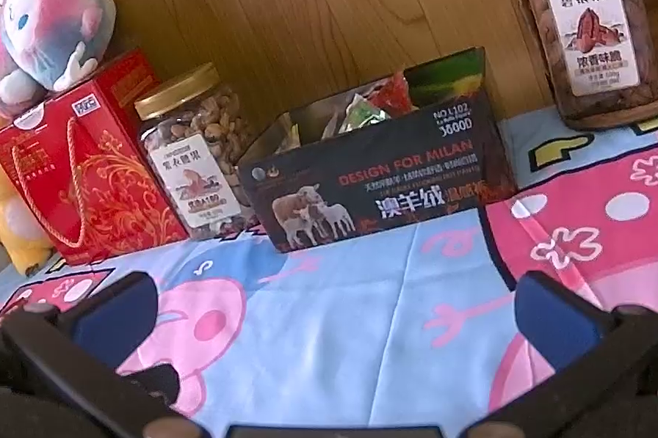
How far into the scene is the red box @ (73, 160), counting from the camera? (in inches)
20.0 in.
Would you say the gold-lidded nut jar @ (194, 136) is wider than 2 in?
yep
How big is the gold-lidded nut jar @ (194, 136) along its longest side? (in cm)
Roughly 15.6 cm.
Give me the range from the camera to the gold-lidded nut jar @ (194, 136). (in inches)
Roughly 19.0 in.
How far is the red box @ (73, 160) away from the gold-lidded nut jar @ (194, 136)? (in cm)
That's roughly 14.2 cm.
